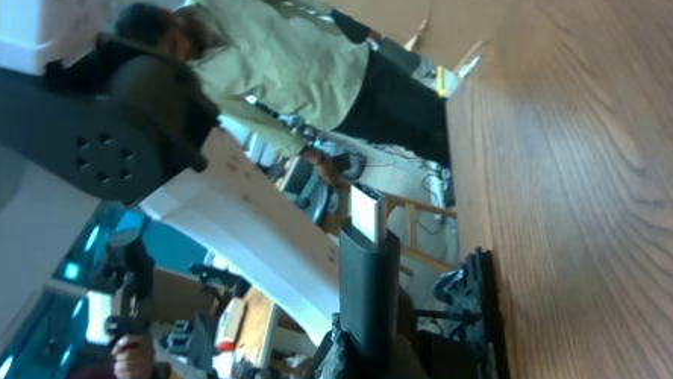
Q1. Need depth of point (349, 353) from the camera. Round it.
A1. 8 cm

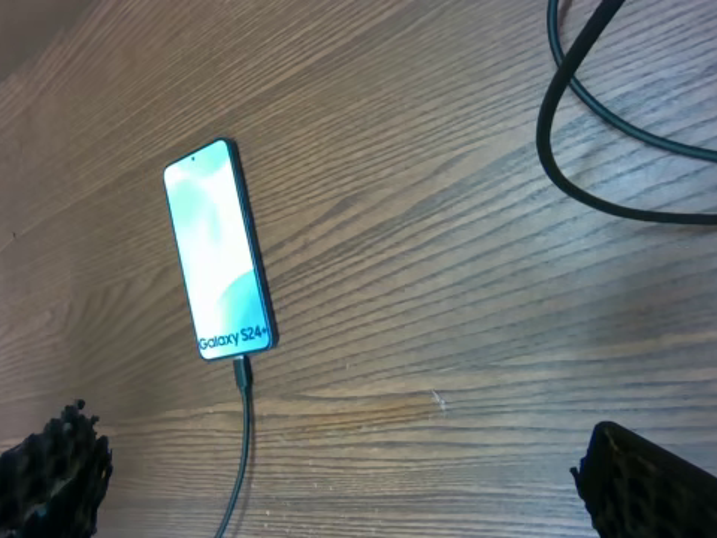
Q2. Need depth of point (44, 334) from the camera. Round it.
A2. 50 cm

